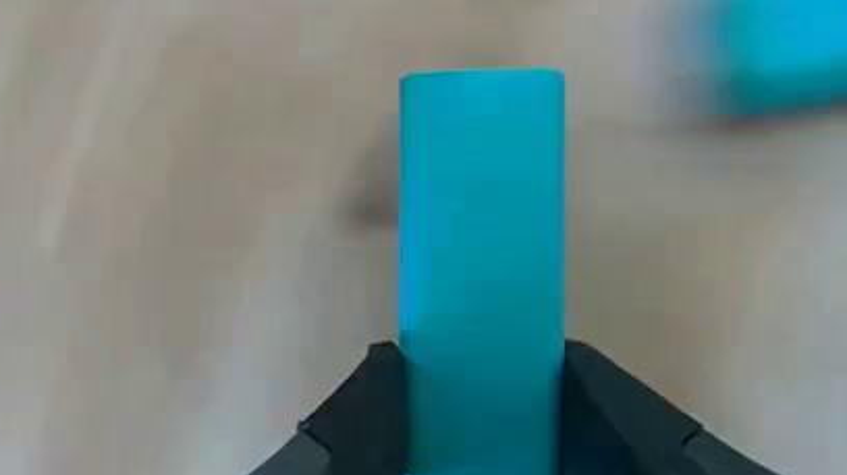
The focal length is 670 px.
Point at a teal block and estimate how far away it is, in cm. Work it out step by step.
Pixel: (484, 117)
Opposite edges: (401, 326), (561, 326)
Size in the image = 561 − 401 = 160 px
True size ≈ 2.3 cm
Depth = focal length × true size / size in the image = 670 × 2.3 / 160 = 9.6 cm
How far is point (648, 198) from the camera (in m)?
0.118
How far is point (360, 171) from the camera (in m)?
0.129
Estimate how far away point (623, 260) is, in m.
0.118
